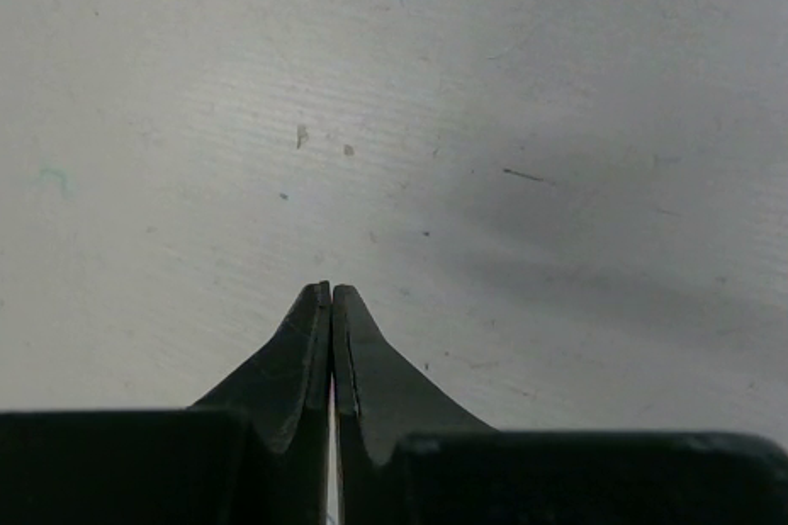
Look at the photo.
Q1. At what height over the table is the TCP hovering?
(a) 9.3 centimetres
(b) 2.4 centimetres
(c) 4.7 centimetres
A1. (c) 4.7 centimetres

